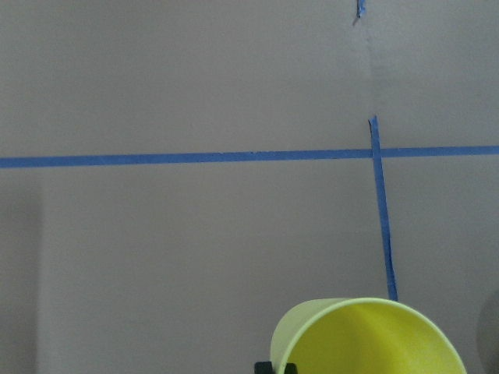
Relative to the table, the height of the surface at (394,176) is 0.000 m.
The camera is 0.359 m above the table.
